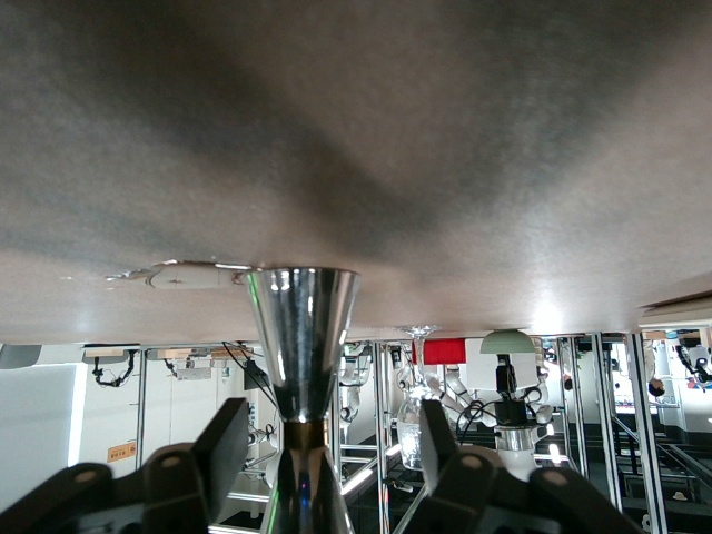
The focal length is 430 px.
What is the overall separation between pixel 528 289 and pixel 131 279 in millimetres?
179

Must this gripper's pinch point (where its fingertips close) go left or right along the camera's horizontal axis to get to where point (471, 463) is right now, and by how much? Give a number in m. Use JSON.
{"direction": "right", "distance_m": 0.039}

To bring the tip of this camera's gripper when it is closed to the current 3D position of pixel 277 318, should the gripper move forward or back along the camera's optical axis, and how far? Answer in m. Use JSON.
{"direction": "back", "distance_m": 0.022}

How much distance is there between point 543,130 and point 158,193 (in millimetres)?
58

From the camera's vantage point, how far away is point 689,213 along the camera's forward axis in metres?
0.09

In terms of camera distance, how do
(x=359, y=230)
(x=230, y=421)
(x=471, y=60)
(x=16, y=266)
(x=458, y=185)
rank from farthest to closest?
1. (x=230, y=421)
2. (x=16, y=266)
3. (x=359, y=230)
4. (x=458, y=185)
5. (x=471, y=60)

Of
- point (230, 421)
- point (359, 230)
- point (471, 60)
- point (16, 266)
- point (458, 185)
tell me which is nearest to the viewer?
point (471, 60)

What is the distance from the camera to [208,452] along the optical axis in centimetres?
12.0

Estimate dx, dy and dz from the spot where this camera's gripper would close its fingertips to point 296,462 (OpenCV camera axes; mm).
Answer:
(-10, -1, -27)

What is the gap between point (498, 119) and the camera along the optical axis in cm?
5.0

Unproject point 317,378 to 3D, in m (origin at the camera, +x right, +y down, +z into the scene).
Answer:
(-0.014, 0.036, 0.144)

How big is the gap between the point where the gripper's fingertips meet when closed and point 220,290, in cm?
7.2

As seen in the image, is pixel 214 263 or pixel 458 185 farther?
pixel 214 263

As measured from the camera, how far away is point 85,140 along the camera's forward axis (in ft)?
0.17

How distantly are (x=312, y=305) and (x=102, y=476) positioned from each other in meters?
0.07

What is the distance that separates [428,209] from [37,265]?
109mm

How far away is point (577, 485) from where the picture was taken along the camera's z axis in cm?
10.2

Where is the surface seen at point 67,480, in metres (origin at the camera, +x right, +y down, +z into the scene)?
(-0.070, 0.050, 0.103)

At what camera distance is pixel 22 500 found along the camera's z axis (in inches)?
3.83

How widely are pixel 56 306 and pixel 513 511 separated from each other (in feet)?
0.75

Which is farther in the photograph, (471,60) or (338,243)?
(338,243)

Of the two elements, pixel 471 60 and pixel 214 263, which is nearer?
pixel 471 60

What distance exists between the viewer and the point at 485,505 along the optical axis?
99mm

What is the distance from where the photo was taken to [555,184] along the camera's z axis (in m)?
0.07

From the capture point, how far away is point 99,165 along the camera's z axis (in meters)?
0.06

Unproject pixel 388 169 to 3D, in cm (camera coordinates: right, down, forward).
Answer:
(0.4, -1.5, 6.4)

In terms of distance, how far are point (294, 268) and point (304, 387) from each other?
40 mm
